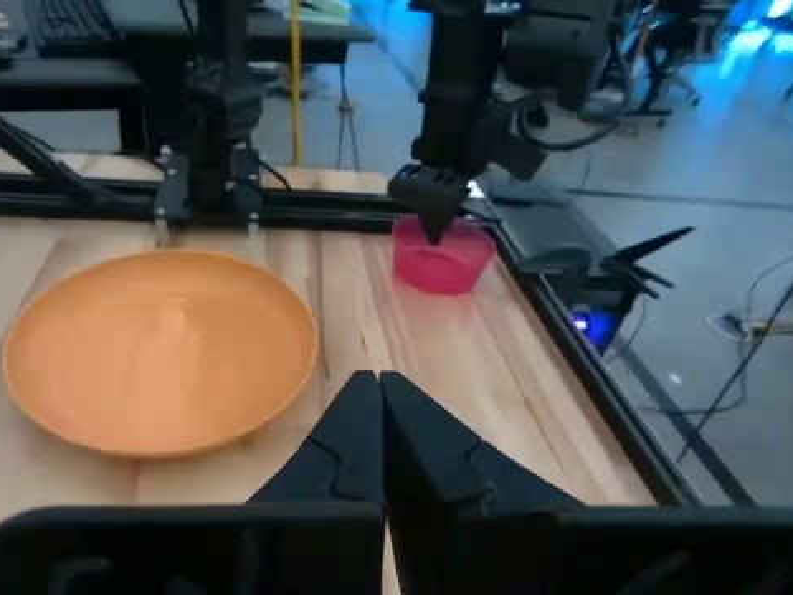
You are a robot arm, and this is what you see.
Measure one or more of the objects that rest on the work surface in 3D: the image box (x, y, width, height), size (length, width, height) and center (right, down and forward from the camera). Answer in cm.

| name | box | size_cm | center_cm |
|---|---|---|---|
| orange plate | [3, 250, 314, 208] | [23.5, 22.5, 2.6] | [-18.9, 4.0, 44.3] |

